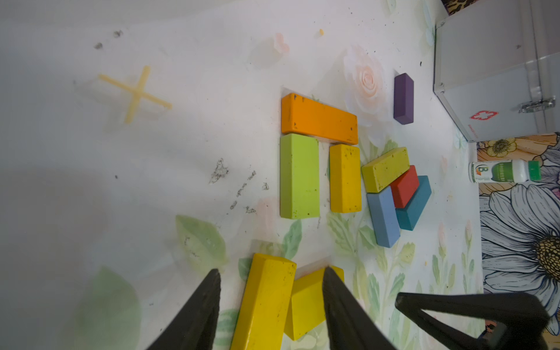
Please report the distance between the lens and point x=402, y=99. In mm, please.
276 millimetres.
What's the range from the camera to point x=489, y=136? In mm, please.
479 millimetres.
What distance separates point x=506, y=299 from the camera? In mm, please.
146 millimetres.
